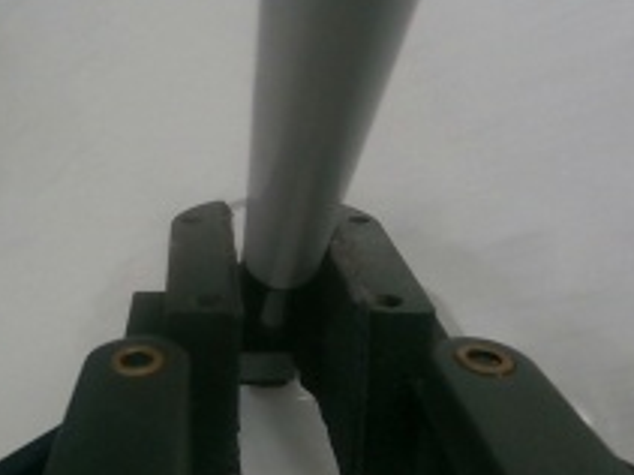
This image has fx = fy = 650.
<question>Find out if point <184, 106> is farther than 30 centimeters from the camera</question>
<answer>No</answer>
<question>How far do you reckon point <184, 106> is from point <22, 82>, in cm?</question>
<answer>My estimate is 6.3 centimeters.</answer>
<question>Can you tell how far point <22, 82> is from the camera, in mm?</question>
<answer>Roughly 179 millimeters.</answer>
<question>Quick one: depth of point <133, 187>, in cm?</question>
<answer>Point <133, 187> sits about 14.8 centimeters away.</answer>
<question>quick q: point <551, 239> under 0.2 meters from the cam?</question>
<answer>Yes</answer>
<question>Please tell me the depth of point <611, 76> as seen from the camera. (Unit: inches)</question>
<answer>Approximately 4.6 inches.</answer>
